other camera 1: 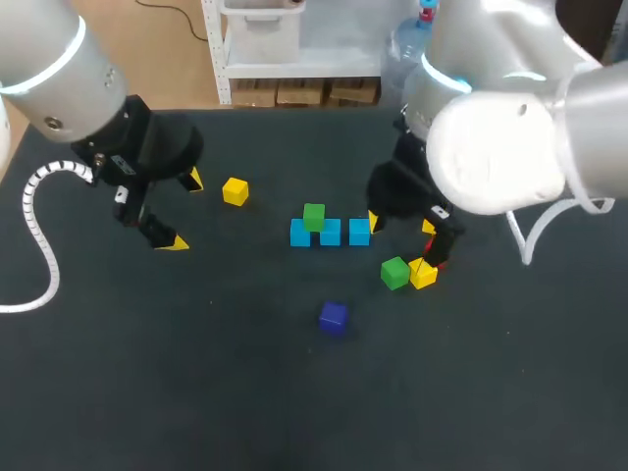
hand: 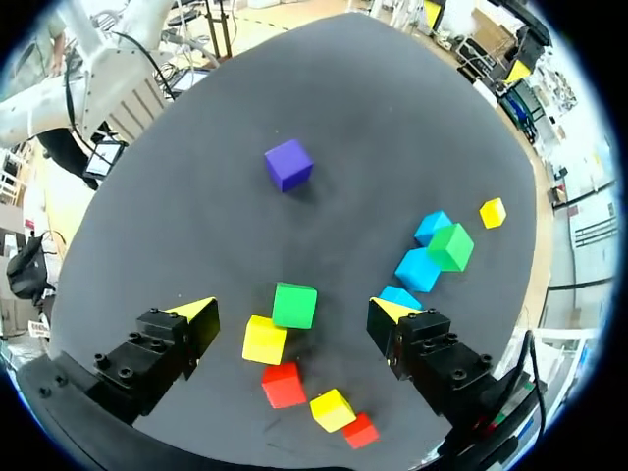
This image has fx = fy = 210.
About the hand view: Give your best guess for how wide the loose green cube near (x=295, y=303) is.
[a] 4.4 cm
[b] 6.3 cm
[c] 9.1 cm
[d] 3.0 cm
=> d
